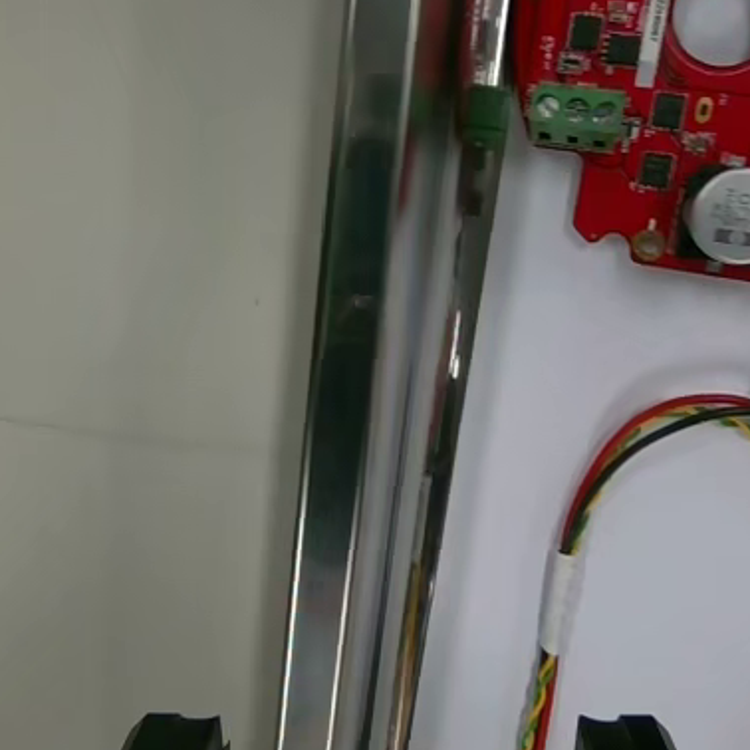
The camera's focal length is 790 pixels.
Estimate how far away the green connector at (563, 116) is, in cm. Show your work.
True span ≈ 1.7 cm
Endpoints: (528, 114), (621, 120)
Span in pixels = √((621 − 528)² + (120 − 114)²) = 93 px
Distance = focal length × true span ÷ span in pixels = 790 × 1.7 ÷ 93 = 14.4 cm
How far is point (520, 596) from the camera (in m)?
0.170
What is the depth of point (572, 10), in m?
0.140
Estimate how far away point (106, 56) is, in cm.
15.2
